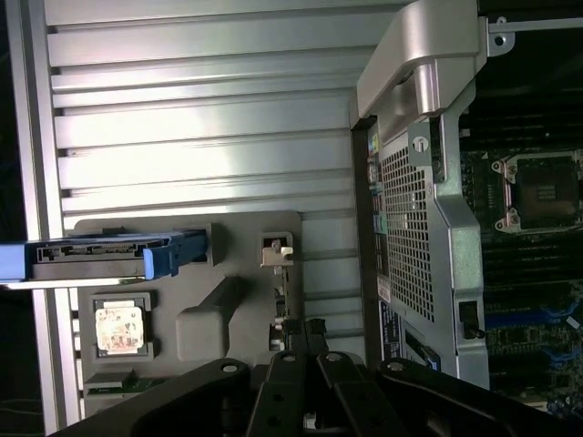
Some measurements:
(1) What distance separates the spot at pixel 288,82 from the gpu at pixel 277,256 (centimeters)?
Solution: Roughly 20.1 cm.
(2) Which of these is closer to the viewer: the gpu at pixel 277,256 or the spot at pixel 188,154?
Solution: I'd say the gpu at pixel 277,256.
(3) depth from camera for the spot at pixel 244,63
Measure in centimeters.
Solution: It's roughly 35.0 cm from the lens.
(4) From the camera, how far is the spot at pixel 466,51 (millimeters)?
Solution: Looks like 184 mm.
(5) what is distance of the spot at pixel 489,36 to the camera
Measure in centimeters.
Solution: Estimated at 18.6 cm.
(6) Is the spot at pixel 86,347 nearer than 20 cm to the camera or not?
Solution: No
